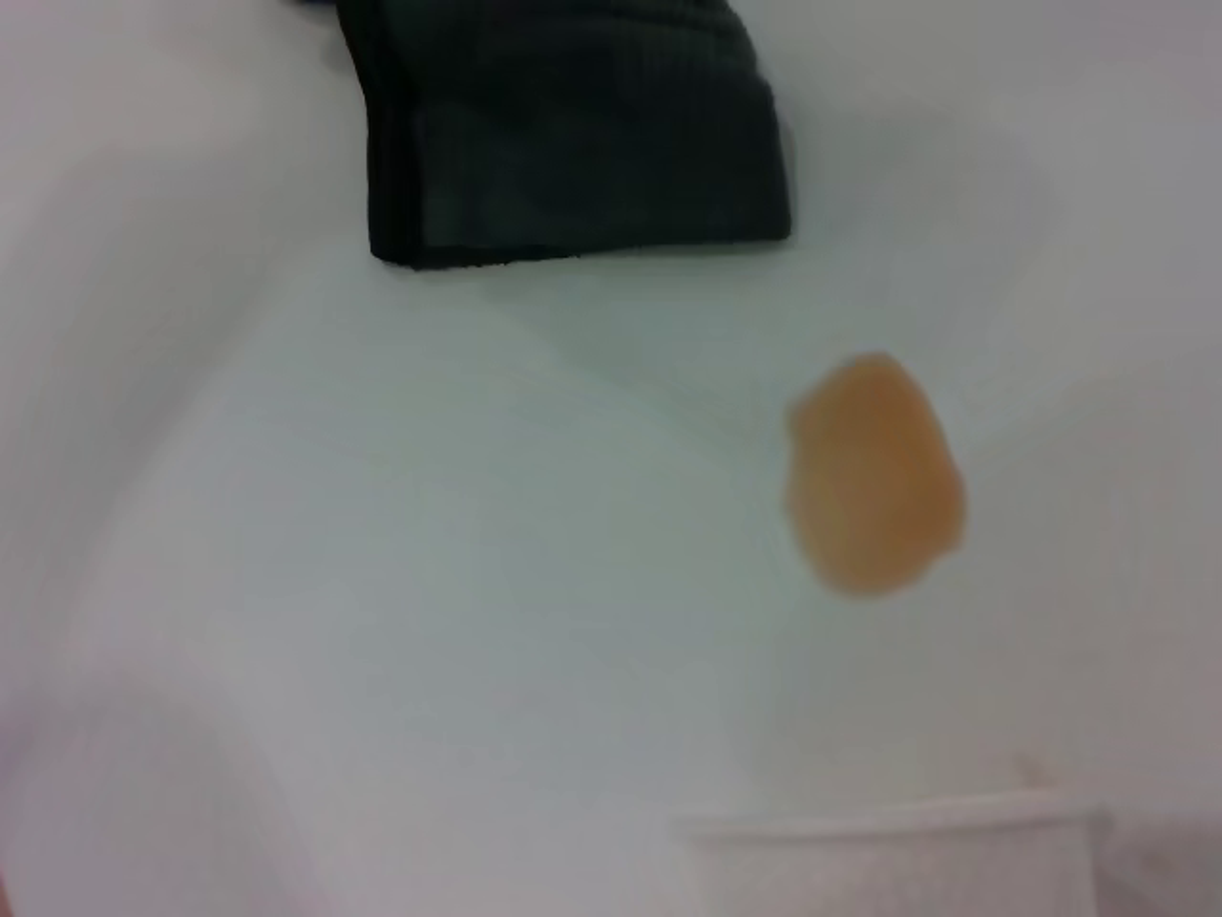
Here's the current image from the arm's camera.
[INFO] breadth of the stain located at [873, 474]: 0.038 m
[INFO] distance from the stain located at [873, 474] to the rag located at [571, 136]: 0.112 m
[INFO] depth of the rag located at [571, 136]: 0.285 m
